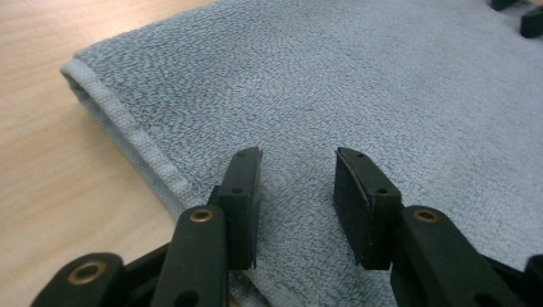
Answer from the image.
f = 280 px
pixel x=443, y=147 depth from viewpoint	14.5 centimeters
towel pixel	x=359, y=82
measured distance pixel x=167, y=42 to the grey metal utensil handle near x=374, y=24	Not visible
